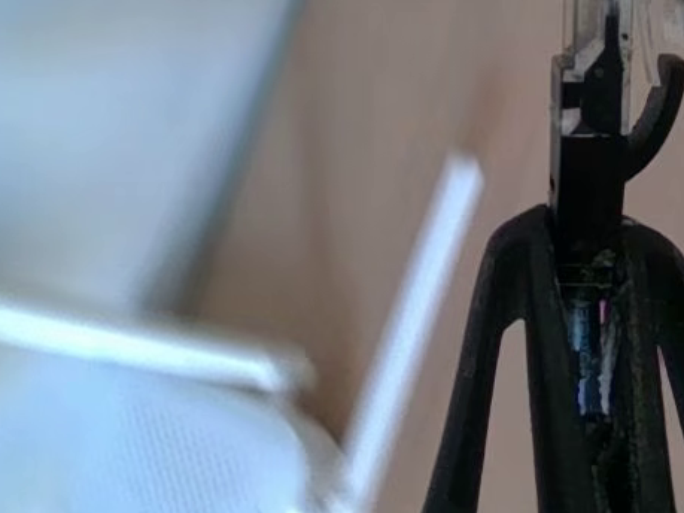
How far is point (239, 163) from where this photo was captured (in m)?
0.497

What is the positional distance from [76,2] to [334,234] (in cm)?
14.8

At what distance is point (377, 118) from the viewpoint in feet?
1.514

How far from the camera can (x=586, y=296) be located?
4.46 inches

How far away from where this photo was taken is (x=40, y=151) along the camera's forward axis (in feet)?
1.321

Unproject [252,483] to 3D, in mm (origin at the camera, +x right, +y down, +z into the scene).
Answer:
(-38, 99, 432)

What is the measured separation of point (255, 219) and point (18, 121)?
0.434 feet

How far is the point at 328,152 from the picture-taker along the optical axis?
47.4 cm

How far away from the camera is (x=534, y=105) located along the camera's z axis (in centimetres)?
41.9

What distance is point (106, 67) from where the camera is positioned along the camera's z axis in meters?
0.414

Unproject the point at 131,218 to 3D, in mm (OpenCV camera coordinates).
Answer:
(-91, -17, 447)

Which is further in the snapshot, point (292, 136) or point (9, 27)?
point (292, 136)

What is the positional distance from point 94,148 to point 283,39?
11.5 cm

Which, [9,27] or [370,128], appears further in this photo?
[370,128]

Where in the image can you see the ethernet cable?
(602,57)

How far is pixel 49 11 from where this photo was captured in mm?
386

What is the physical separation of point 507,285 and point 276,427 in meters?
0.326
